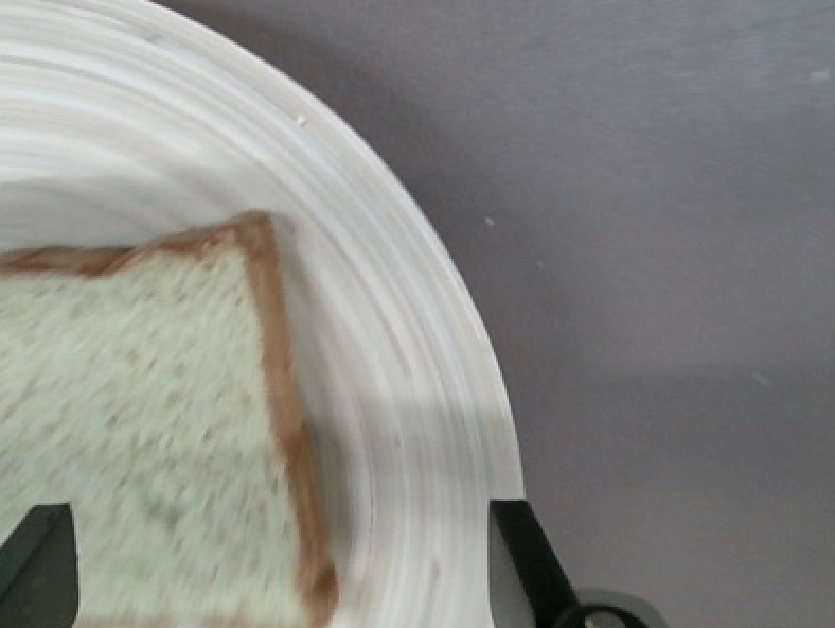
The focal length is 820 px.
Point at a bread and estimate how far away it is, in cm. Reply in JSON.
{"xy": [115, 382], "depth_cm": 21.6}
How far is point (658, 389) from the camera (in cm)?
23.6
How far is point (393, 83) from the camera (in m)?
0.234
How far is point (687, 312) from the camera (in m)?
0.232
